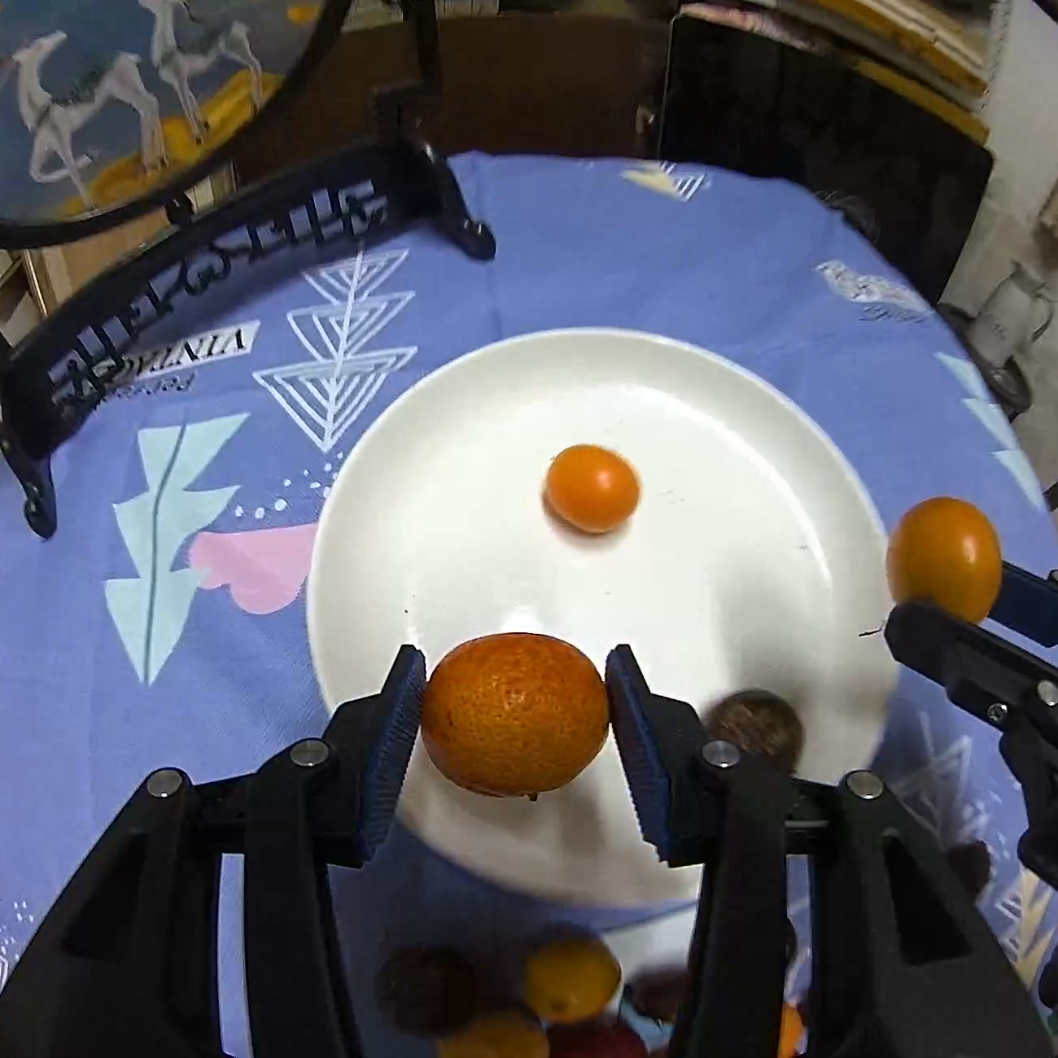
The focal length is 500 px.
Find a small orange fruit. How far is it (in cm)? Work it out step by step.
Position in the image: (590, 487)
Edge pixels: (549, 467), (634, 509)
Span in the image = sqrt((634 - 549)^2 + (509 - 467)^2) = 95 px
True span: about 4.0 cm
Distance from the camera = focal length * true span / span in the image = 500 * 4.0 / 95 = 21.1 cm
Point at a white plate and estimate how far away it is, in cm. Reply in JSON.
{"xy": [744, 574], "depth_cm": 21.2}
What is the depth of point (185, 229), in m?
0.225
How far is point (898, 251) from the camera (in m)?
0.865
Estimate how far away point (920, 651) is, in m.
0.089
